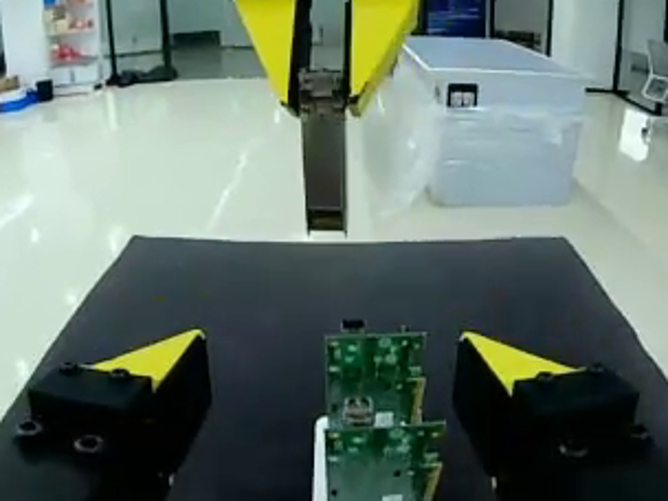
The surface at (451, 23) has a depth from the camera of 14.7 feet.
The depth of the surface at (128, 174) is 9.7 feet.
Comparing how far the surface at (666, 299) and the surface at (455, 69) are from the camera, the nearer is the surface at (666, 299).
The distance from the camera to the surface at (370, 363) comes out to 1.0 feet.
The actual distance between the surface at (128, 174) and the surface at (455, 69) is close to 7.3 feet.
